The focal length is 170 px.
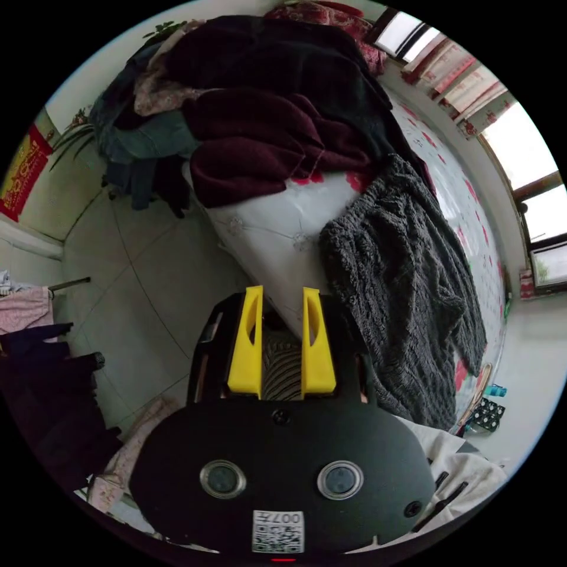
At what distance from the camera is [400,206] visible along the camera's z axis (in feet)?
0.952

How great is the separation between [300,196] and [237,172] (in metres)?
0.128

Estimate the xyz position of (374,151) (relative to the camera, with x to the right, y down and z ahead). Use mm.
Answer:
(206, -319, 276)

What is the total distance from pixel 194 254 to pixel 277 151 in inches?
39.78

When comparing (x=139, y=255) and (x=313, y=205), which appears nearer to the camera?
(x=313, y=205)

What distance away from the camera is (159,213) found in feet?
3.205

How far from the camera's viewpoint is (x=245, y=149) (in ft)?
0.711

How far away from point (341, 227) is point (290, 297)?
147 mm

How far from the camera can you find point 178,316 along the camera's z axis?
97.9 centimetres

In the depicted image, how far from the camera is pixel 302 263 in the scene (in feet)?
0.921

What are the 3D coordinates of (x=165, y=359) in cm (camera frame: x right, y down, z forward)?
(-84.8, 49.7, 92.5)

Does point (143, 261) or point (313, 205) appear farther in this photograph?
point (143, 261)

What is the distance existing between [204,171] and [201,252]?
93.3 centimetres

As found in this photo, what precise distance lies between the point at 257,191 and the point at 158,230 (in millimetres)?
1172

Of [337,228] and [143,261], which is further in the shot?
[143,261]

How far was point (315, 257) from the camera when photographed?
0.284m

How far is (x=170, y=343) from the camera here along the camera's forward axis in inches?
37.37

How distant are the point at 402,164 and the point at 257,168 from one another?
1.236ft

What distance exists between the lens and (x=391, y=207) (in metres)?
0.298

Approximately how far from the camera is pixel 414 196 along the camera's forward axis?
0.314 metres

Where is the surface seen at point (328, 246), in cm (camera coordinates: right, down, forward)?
(7.1, -6.9, 26.5)
